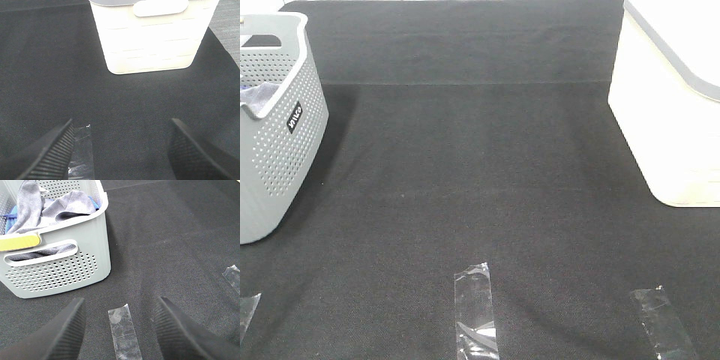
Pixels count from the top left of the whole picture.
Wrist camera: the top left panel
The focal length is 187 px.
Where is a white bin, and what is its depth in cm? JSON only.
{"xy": [149, 37], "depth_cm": 37.0}
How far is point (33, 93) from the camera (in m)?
0.441
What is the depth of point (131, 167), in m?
0.331
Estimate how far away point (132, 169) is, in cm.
32.9
